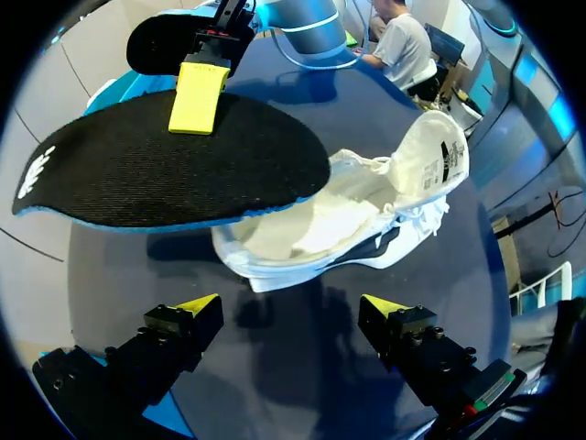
Given the spot at pixel (151, 264) and the spot at pixel (352, 145), the farther one from the lens is the spot at pixel (352, 145).
Between the spot at pixel (320, 166) and the insole at (173, 170), the one that comes first in depth is the insole at (173, 170).
Relative to the camera, the spot at pixel (299, 342) sits at a depth of 0.195 m.
When the spot at pixel (317, 386) and the spot at pixel (396, 278) are compared by distance to the camera, the closer is the spot at pixel (317, 386).
The z-distance from the camera to the spot at pixel (411, 114) is 0.338 m.
Straight-line distance, the spot at pixel (411, 114) to the insole at (173, 170): 0.493 m.
